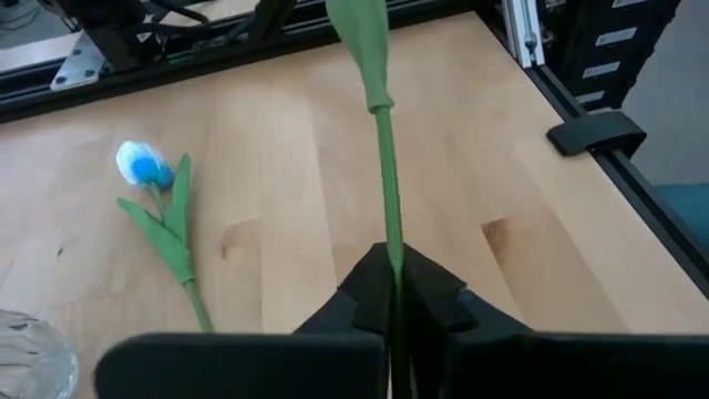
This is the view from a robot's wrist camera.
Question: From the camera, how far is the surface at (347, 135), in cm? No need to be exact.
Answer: Depth: 29 centimetres.

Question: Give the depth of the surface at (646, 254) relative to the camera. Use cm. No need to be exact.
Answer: Roughly 20 centimetres.

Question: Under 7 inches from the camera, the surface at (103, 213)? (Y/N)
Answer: N.

